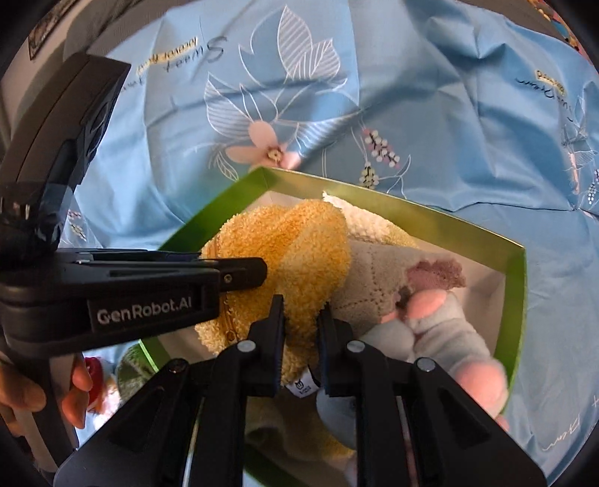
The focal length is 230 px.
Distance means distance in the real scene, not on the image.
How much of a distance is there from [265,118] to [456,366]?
0.24 meters

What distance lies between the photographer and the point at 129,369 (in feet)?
0.40

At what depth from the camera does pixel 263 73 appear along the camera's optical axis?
17.9 centimetres

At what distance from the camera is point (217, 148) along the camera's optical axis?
0.710 ft

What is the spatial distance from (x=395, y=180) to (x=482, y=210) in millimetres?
143

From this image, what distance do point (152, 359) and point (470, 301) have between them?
0.25 metres

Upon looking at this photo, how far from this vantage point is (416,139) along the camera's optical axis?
23.0 cm

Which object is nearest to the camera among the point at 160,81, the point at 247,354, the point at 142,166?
the point at 247,354

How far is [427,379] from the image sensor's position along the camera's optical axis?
57mm

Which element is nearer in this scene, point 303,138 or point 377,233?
point 377,233

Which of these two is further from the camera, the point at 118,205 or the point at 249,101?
the point at 118,205

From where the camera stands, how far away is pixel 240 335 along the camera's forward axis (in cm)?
11.7

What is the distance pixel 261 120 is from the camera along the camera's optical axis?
8.05 inches

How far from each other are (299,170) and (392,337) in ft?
0.63

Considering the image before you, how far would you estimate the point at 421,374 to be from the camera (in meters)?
0.06

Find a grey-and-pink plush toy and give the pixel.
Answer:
[438,326]

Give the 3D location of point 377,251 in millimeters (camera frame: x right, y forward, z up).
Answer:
(42, 121, -4)

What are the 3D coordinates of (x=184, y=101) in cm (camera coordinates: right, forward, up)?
(-13.0, 19.5, 16.0)
